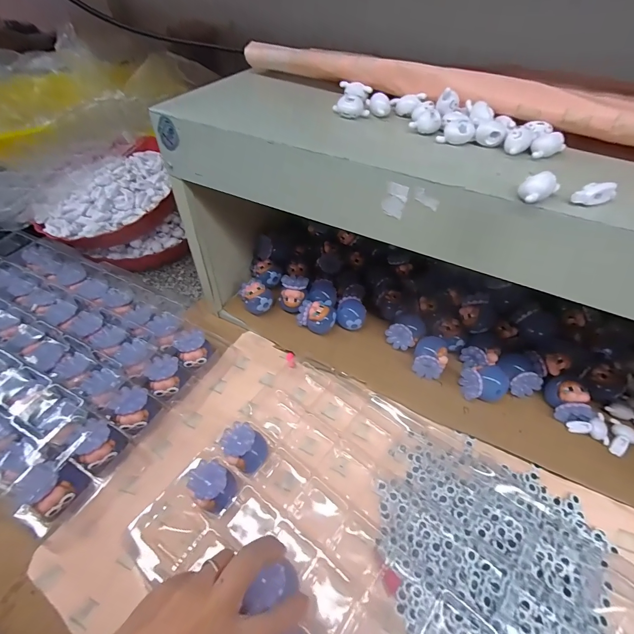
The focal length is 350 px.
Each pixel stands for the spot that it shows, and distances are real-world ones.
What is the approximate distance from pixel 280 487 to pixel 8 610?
0.247 metres

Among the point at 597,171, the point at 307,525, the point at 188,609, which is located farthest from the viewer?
the point at 307,525

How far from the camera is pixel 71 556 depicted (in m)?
0.322

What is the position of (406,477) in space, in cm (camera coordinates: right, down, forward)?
(9.6, 17.2, 37.2)

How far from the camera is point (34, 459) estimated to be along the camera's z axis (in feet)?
1.053

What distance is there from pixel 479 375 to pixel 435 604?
224 millimetres

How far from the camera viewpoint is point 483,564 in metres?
0.310

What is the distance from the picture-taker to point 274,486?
0.366 metres

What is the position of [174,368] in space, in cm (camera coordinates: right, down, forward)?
(-16.4, 5.9, 39.9)

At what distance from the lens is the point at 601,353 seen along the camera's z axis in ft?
1.423

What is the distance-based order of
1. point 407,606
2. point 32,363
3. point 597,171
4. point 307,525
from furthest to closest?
point 32,363, point 307,525, point 407,606, point 597,171

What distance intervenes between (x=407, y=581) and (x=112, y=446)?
1.019 ft

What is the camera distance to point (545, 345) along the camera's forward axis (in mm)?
432

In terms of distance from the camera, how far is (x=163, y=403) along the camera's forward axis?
398mm

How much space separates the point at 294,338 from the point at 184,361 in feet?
0.480

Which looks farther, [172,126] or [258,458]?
[258,458]

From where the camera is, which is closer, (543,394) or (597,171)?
(597,171)

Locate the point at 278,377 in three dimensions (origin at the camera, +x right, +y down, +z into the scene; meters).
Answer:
(-0.048, 0.075, 0.431)

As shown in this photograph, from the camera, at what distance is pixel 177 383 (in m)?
0.404

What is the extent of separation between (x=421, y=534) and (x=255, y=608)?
0.171 metres

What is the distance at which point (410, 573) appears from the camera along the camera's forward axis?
313 mm

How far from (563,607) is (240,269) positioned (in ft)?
1.642

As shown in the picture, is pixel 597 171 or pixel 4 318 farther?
pixel 4 318
